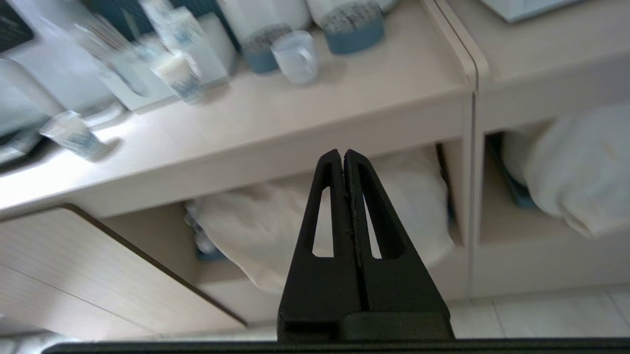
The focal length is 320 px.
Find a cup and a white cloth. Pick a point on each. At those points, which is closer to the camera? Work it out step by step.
Cup: at (294, 52), depth ≈ 55.3 cm
White cloth: at (250, 215), depth ≈ 91.7 cm
Comparison: 55.3 < 91.7
Closer to the camera: cup
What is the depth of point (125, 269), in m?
0.893
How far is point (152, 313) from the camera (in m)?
1.156
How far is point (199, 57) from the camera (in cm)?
70.3
